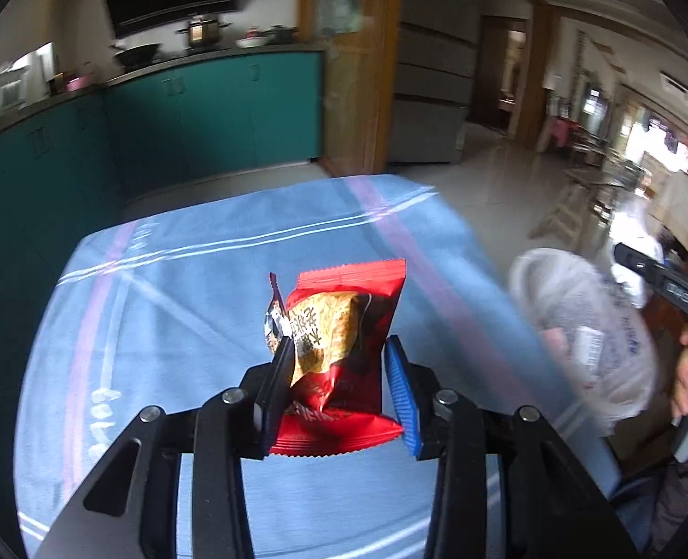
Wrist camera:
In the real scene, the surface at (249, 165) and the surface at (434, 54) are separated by 54 in, point to point.
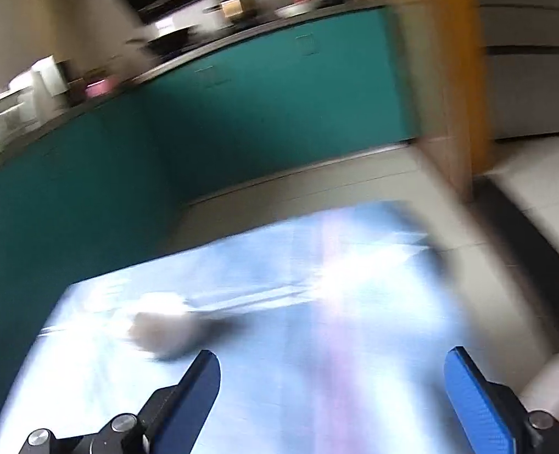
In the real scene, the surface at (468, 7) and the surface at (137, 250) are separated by 63 in, point to point.
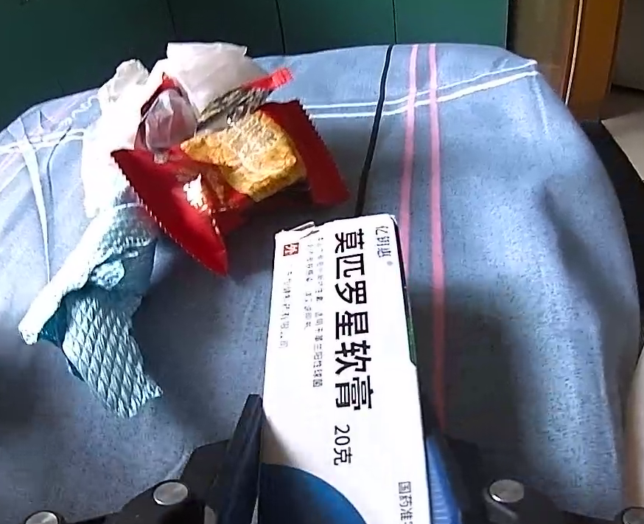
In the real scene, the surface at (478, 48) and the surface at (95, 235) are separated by 11 in, point to point.
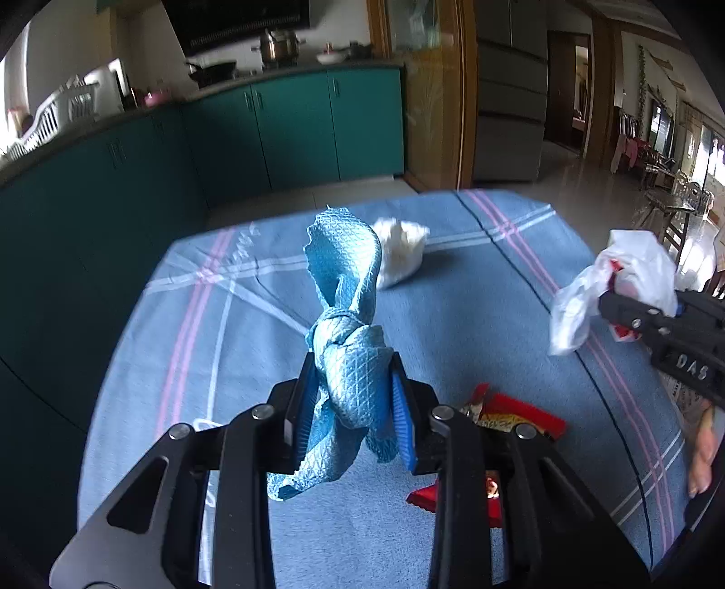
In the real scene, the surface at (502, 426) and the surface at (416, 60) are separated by 63 in, point to point.
